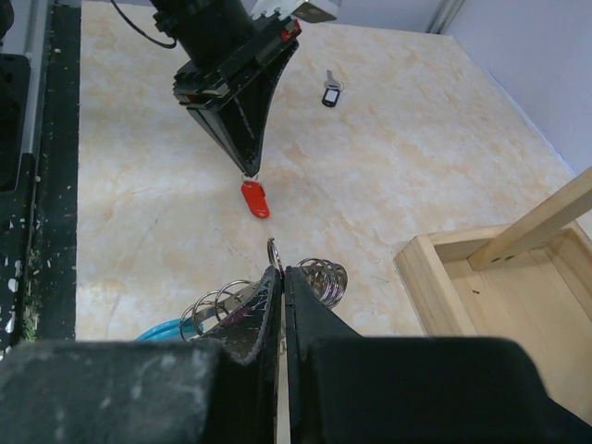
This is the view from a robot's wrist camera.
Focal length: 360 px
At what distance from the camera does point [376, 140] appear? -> Approximately 51.1 cm.
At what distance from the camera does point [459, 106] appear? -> Approximately 61.8 cm.
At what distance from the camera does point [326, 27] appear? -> Approximately 66.0 cm.
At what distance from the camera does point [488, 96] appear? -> Approximately 66.6 cm.
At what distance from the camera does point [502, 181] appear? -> Approximately 53.1 cm.
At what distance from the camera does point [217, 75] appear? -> Approximately 25.4 cm.
